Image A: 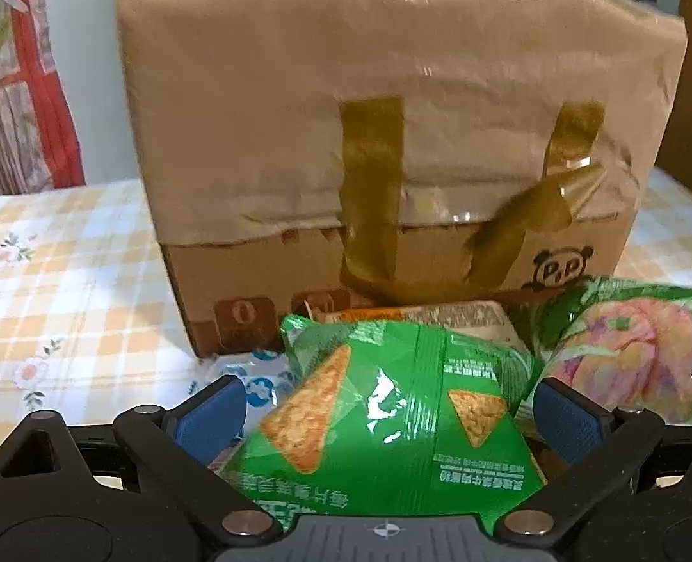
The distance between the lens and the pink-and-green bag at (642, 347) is 6.7 in.
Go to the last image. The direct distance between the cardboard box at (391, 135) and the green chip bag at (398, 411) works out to 5.1 in.
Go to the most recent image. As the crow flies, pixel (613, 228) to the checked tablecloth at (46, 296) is 16.9 in.
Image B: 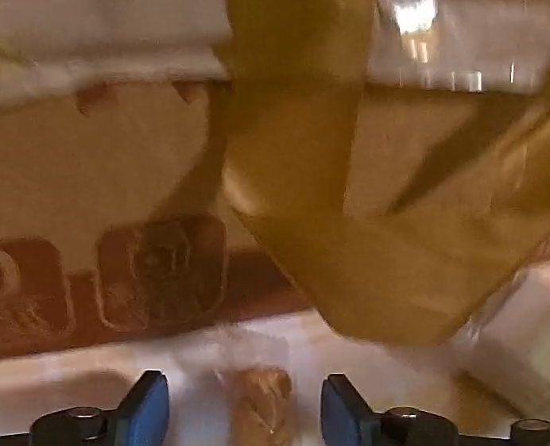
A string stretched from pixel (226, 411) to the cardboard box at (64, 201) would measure 3.1 in.
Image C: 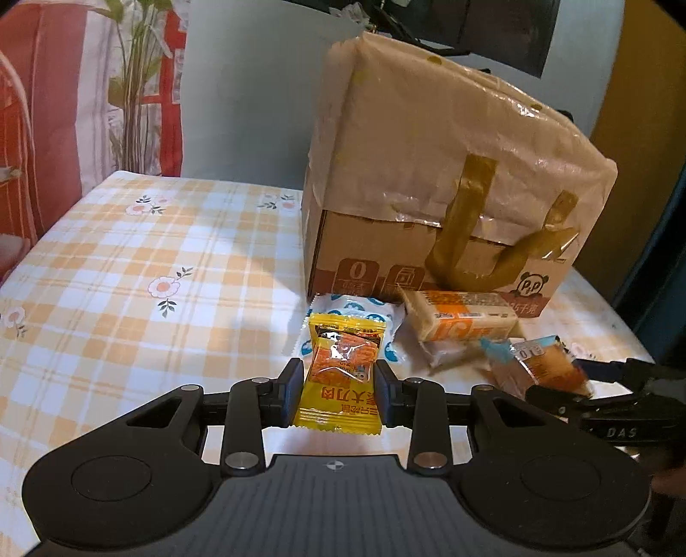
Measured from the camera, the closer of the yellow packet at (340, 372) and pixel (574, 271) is the yellow packet at (340, 372).
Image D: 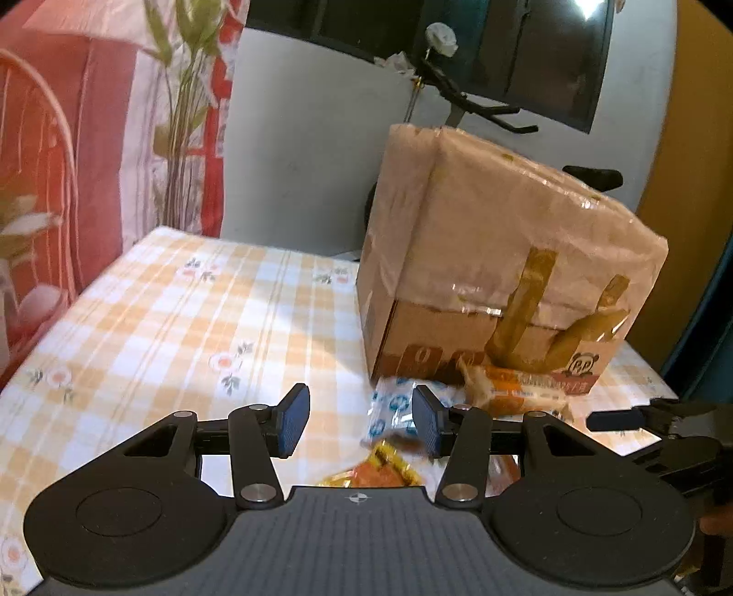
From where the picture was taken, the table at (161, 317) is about 12.5 in away.
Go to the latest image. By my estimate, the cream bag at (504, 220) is 9.0 in from the camera.
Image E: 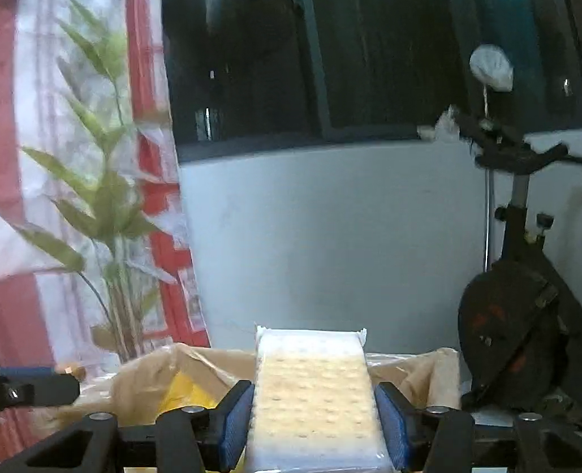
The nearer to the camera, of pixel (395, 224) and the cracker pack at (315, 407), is the cracker pack at (315, 407).
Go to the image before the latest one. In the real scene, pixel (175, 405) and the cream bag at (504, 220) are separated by 11.3 in, point to point.
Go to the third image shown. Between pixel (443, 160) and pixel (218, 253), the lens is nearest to pixel (443, 160).
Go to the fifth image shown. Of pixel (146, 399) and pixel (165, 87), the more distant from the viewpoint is pixel (165, 87).
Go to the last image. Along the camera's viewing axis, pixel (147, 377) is 14.7 in out.
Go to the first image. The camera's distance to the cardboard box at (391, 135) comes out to 8.4 in.
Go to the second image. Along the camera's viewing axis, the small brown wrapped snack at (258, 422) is 6.3 in out.
